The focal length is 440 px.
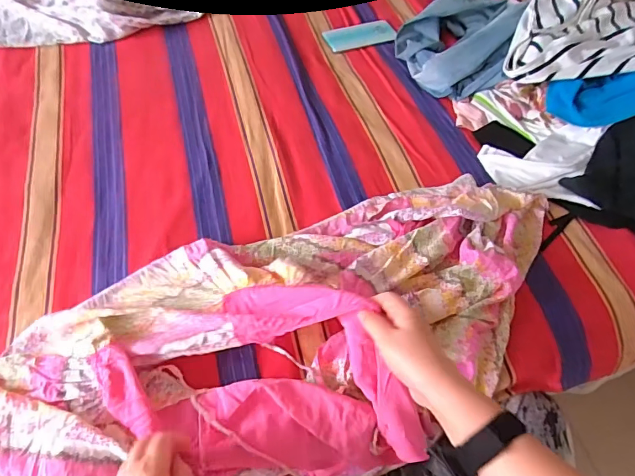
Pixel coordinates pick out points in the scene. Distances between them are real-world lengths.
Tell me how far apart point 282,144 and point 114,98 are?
0.33 meters

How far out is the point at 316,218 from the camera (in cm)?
66.5

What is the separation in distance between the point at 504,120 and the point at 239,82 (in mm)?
496

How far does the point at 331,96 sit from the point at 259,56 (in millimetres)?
184

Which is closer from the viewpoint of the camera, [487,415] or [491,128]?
[487,415]

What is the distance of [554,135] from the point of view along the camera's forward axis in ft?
2.51

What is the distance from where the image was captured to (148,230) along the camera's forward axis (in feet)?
2.09

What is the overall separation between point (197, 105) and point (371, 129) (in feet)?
1.04

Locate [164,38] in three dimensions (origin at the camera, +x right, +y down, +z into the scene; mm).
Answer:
(-316, -411, 904)

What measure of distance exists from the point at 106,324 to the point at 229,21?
72.1 centimetres

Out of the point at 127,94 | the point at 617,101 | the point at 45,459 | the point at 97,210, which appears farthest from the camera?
the point at 127,94

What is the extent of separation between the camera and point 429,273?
620 millimetres

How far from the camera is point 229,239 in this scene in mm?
635

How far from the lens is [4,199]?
0.66 meters

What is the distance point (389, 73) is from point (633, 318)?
593 mm

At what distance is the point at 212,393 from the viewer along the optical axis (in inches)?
19.44

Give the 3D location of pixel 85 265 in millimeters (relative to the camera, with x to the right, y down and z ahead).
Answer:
(-320, 38, 604)

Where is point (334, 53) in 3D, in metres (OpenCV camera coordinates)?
(0.035, -0.382, 0.906)

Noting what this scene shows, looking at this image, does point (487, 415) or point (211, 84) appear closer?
point (487, 415)

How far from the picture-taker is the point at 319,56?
0.89 m

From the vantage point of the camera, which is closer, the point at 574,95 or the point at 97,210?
the point at 97,210

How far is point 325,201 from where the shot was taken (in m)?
0.69

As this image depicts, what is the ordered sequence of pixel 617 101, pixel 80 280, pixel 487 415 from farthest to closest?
pixel 617 101, pixel 80 280, pixel 487 415
